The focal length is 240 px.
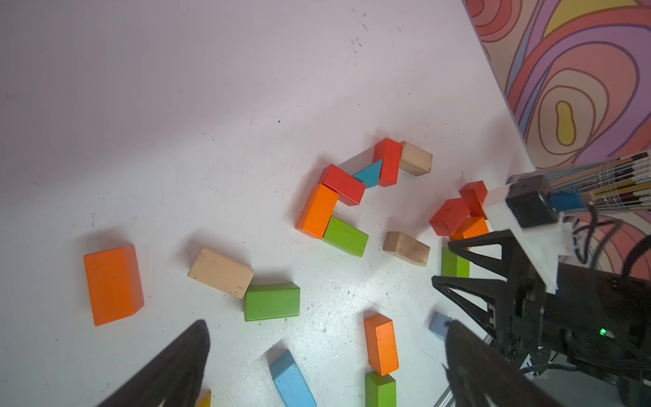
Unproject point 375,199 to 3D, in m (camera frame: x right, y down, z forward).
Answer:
(0.077, -0.006, 0.360)

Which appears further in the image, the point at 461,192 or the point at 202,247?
the point at 461,192

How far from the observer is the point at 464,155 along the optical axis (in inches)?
17.43

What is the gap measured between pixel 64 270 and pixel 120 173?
0.317 feet

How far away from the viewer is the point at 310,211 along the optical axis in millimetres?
290

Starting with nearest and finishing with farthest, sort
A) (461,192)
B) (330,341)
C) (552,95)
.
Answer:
1. (330,341)
2. (461,192)
3. (552,95)

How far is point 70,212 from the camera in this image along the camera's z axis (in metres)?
0.227

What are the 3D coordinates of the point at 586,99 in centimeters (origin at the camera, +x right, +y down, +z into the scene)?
(51.3, -19.1, 46.5)

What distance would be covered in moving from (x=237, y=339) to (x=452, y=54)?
575mm

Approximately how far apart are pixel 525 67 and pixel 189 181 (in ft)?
2.269

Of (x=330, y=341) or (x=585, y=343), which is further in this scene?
(x=330, y=341)

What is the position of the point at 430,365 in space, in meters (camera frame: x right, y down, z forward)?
(0.161, 0.232, 0.369)

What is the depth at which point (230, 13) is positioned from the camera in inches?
11.98

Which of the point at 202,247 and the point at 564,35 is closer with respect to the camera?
the point at 202,247

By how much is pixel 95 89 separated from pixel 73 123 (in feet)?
0.131

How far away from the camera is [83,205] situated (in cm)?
23.2

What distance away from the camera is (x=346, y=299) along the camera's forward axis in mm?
327

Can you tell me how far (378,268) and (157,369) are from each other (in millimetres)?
312

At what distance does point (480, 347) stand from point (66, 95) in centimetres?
37.7

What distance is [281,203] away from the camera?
30.6 cm

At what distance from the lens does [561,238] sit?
0.202 meters

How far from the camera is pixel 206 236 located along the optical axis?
0.882 feet

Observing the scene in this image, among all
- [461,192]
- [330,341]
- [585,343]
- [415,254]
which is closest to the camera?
[585,343]
